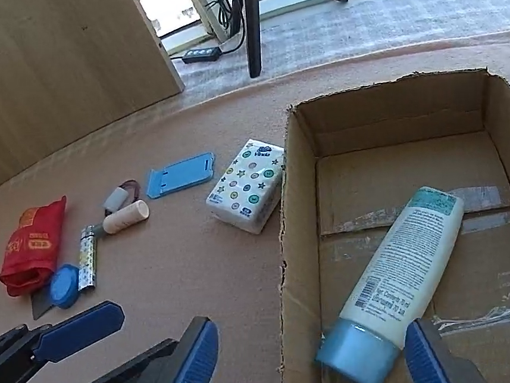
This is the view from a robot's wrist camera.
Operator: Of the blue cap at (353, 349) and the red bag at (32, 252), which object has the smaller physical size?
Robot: The blue cap.
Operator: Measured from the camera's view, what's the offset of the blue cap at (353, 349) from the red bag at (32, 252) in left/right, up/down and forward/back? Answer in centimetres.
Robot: Right 35.4 cm, down 4.1 cm and back 14.3 cm.
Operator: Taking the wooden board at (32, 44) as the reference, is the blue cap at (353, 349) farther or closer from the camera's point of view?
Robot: Closer.
